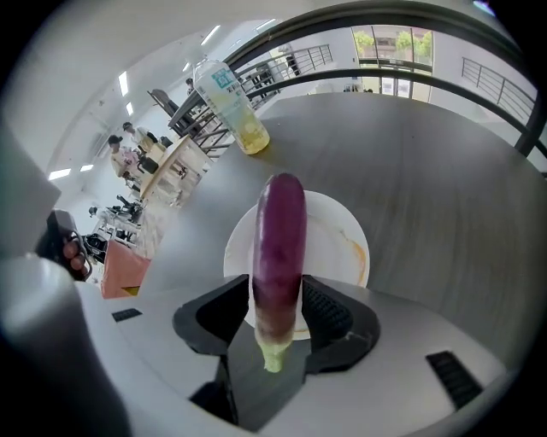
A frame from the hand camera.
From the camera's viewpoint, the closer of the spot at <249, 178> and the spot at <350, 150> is the spot at <350, 150>.
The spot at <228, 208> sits 205 mm from the camera.
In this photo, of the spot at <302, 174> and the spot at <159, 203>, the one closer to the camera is the spot at <302, 174>.
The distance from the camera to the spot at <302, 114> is 262 mm.
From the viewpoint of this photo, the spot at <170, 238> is 250 mm away.
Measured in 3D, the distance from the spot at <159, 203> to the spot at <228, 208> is 3408 mm.
